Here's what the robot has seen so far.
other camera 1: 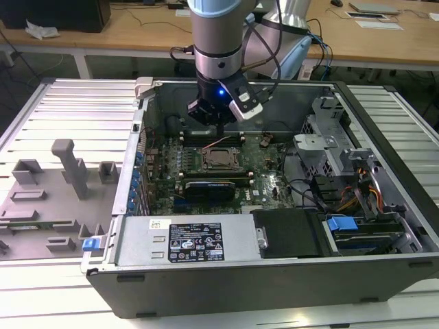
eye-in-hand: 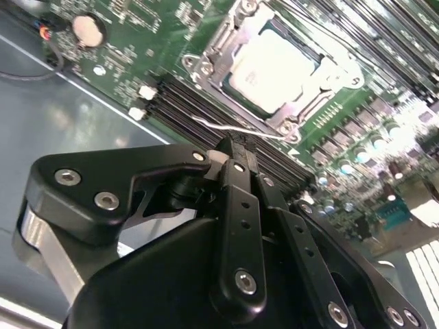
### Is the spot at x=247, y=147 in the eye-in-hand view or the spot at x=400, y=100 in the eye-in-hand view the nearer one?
The spot at x=247, y=147 in the eye-in-hand view

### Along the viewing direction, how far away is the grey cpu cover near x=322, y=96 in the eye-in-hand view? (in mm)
177 mm

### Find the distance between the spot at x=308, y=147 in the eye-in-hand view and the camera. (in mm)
207 mm

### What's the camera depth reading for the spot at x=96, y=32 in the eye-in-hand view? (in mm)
178 mm

